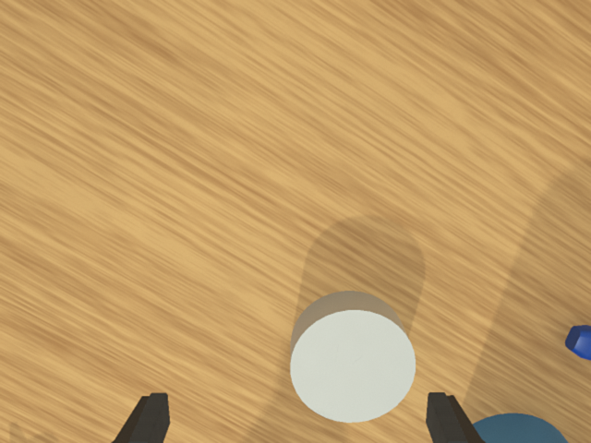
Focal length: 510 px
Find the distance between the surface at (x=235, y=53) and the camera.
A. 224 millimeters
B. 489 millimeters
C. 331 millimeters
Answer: A.
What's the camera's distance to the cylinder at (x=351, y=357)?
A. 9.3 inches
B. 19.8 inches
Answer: A.
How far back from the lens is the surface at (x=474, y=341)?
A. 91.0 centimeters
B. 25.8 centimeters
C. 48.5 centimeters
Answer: B.
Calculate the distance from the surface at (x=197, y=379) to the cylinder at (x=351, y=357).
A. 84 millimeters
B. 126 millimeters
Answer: A.
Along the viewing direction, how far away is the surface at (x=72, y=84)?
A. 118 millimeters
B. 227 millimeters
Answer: B.
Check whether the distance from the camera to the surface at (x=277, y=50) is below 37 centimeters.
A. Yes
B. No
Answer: A.
